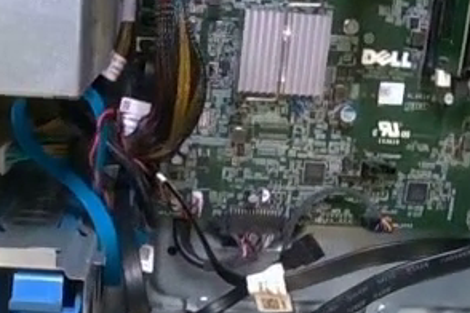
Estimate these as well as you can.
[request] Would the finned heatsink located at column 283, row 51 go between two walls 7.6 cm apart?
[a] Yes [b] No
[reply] a
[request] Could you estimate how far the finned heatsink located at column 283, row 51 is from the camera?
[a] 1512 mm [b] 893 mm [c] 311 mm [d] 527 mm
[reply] c
